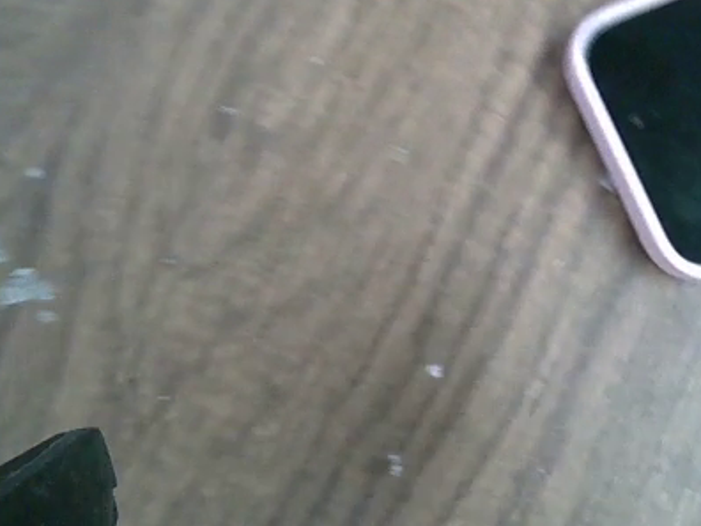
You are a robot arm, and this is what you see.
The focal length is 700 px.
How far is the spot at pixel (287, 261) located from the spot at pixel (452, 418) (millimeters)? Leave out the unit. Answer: 61
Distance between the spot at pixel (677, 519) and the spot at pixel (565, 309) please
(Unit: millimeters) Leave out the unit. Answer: 60
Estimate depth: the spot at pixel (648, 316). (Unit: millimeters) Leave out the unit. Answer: 177
